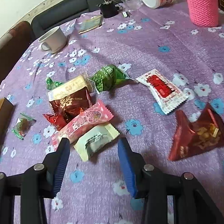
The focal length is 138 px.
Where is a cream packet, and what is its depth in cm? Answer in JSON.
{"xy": [96, 142], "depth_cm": 15.1}
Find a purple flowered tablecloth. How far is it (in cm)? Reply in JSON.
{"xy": [172, 53], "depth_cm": 18.9}
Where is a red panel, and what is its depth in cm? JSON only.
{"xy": [161, 91], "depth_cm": 15.6}
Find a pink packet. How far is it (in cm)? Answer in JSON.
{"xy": [86, 121], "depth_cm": 17.0}
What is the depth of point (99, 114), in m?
0.174
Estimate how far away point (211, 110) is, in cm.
9.2
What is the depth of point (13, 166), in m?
0.209
